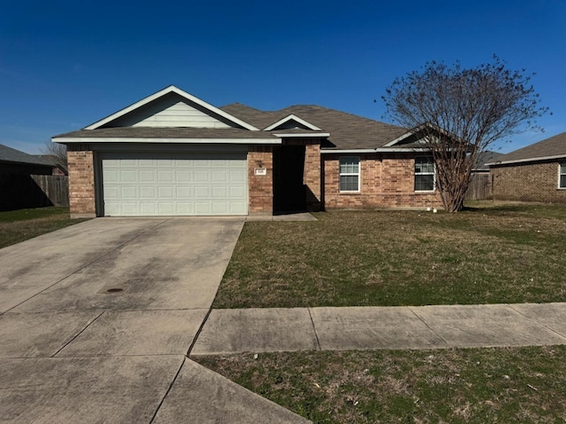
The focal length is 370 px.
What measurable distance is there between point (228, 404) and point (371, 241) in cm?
712

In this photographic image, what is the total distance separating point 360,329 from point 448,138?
1472cm

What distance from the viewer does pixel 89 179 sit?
13.6 metres

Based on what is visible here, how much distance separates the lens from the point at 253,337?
411cm

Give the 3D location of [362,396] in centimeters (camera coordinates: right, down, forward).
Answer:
(65, 150, 301)

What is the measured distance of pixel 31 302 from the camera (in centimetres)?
531

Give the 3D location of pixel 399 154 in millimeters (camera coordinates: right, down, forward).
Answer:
(5564, -2740, 17726)

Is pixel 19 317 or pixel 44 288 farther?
pixel 44 288

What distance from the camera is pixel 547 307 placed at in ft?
16.4

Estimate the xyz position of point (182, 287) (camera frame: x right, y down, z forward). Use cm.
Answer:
(-162, 123, 599)

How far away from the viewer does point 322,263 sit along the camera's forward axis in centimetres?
726

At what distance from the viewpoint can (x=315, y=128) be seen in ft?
56.7

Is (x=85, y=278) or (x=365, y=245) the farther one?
(x=365, y=245)

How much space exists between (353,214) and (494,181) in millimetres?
18669

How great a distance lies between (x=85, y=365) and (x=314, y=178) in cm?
1440

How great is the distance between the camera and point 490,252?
8.24 m

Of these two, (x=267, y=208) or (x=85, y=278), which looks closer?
(x=85, y=278)

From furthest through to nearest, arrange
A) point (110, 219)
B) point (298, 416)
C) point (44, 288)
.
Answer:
point (110, 219)
point (44, 288)
point (298, 416)

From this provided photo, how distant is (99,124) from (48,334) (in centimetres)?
1219

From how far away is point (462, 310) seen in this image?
4.95 metres

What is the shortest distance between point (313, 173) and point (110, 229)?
30.0 ft

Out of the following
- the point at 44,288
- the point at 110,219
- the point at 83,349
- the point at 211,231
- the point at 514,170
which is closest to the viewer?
the point at 83,349

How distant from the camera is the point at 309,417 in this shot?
9.09 ft
